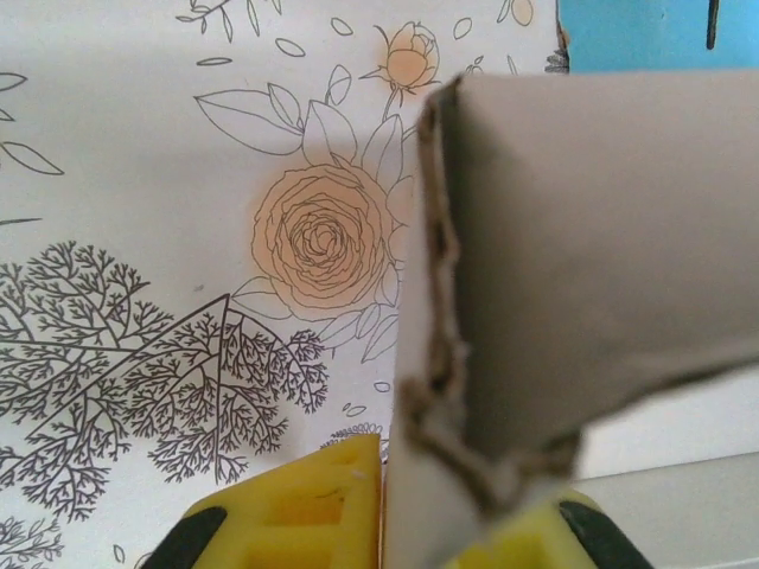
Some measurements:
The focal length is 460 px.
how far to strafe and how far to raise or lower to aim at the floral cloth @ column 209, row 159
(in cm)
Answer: Left by 4.2 cm and up by 5.1 cm
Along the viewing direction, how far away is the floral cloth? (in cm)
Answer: Around 10.7 cm
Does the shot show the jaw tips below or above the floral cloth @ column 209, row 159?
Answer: Below
